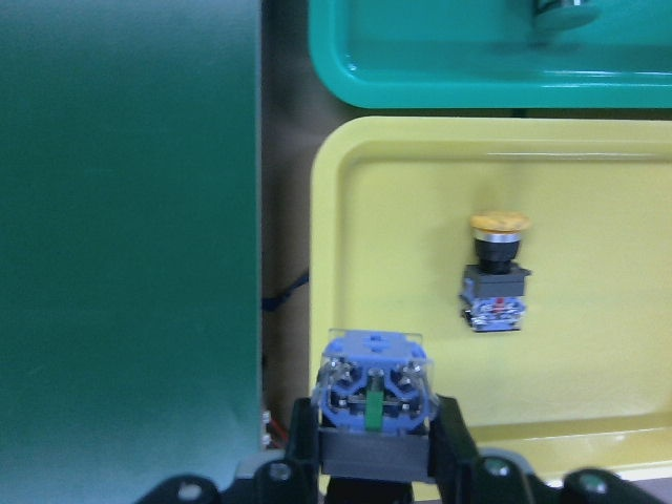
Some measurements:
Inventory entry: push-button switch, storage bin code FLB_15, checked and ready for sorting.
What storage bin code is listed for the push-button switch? FLB_15
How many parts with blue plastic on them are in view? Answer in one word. Two
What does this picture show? A gripper holds a blue and black switch part over a yellow tray with another push-button switch in it, beside a green tray and a dark green surface.
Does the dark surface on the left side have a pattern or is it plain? Plain, no pattern
Where along the depth axis is the yellow-capped button at (498,252), counting from the camera, in m? 0.309
